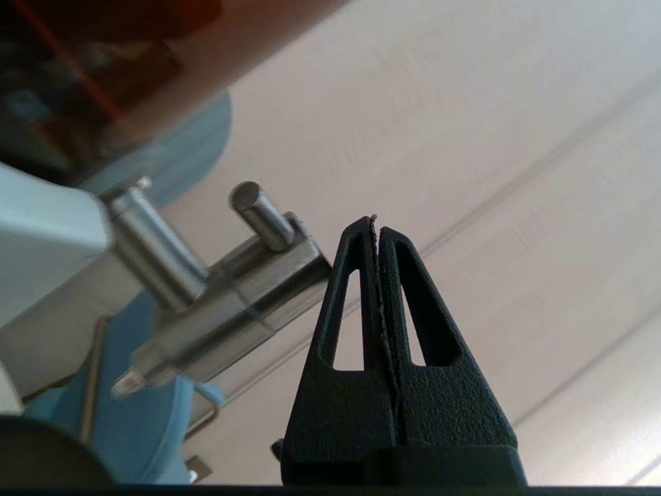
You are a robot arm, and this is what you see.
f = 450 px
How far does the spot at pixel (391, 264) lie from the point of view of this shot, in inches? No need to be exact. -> 4 inches
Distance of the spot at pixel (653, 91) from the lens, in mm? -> 946 millimeters
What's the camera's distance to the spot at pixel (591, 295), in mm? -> 1006 millimeters
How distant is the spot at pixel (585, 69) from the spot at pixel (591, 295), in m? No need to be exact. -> 0.49 meters
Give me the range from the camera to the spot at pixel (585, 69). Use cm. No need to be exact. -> 92 centimeters
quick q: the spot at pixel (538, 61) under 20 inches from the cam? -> no
